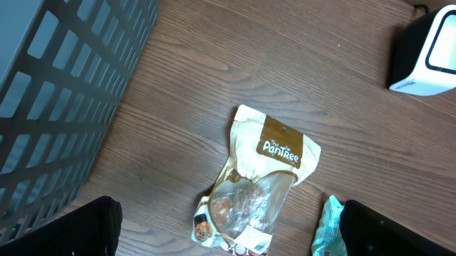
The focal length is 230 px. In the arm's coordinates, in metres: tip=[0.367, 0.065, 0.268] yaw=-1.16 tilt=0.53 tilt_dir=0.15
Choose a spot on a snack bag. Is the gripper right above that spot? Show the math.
Snack bag: pixel (274, 153)
Spot straight below the gripper: (201, 158)
Error right in the image ≈ 0.101 m
Error up in the image ≈ 0.012 m
Image right, in the arm's axes = (cos(yaw), sin(yaw)) = (cos(-1.16), sin(-1.16)) = (0.399, -0.917)
Image up, in the arm's axes = (-sin(yaw), cos(yaw)) = (0.917, 0.399)
Move = error right * image right + error up * image up = 0.101 * (0.399, -0.917) + 0.012 * (0.917, 0.399) = (0.051, -0.088) m
Goal = tip + move = (0.367, 0.065) + (0.051, -0.088) = (0.418, -0.023) m
Length of the move = sqrt(0.051^2 + (-0.088)^2) = 0.102 m
Lined up (within 0.02 m)? 0.102 >= 0.02, so no
